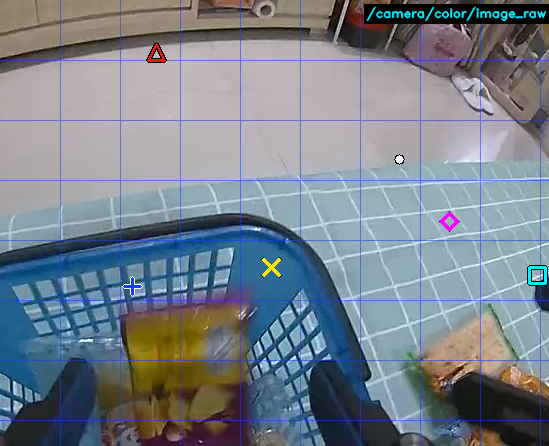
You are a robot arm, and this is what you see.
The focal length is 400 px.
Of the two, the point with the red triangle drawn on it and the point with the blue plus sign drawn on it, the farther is the point with the red triangle drawn on it.
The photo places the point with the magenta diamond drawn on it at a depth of 41.8 centimetres.
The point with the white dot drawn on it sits 120.8 centimetres from the camera.
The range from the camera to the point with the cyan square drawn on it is 41.5 centimetres.
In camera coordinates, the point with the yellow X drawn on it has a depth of 19.4 centimetres.
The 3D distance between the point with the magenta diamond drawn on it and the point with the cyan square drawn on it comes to 14.9 centimetres.
